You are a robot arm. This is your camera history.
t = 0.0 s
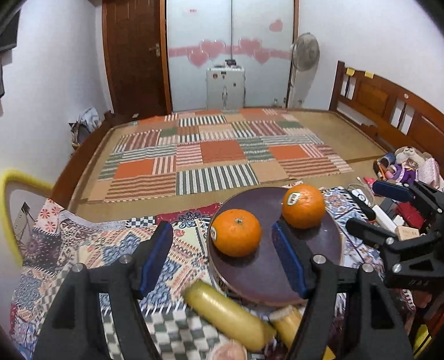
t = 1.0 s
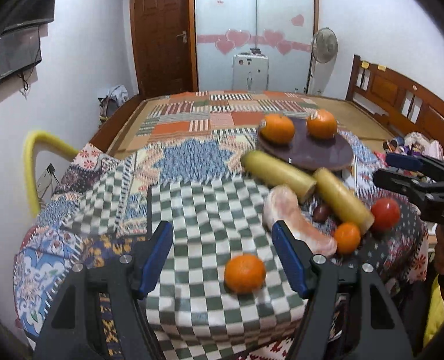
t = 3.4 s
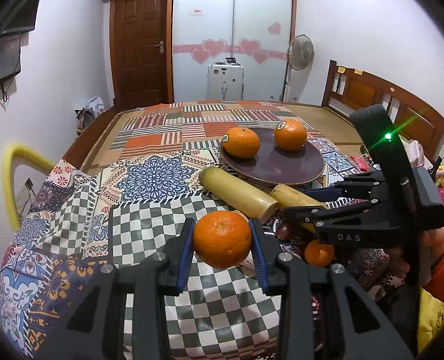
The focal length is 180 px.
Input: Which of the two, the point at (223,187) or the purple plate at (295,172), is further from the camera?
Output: the purple plate at (295,172)
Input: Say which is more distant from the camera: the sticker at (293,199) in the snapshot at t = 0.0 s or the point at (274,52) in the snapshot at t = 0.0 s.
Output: the point at (274,52) in the snapshot at t = 0.0 s
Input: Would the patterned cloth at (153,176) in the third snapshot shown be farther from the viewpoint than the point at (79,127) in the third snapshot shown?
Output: no
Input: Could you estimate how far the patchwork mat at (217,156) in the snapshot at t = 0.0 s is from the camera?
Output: 75.4 centimetres
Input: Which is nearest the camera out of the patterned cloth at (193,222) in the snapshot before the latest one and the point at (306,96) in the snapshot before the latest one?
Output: the patterned cloth at (193,222) in the snapshot before the latest one
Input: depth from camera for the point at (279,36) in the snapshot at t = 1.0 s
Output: 152.2 centimetres
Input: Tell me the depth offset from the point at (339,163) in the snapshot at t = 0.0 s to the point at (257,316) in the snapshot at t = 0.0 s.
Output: -56.6 centimetres
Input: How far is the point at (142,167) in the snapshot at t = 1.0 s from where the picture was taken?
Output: 29.3 centimetres
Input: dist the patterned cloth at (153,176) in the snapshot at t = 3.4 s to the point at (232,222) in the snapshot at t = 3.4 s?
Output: 22.6 centimetres
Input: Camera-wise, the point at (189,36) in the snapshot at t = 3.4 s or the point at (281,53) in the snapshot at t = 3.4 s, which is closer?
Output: the point at (189,36) in the snapshot at t = 3.4 s
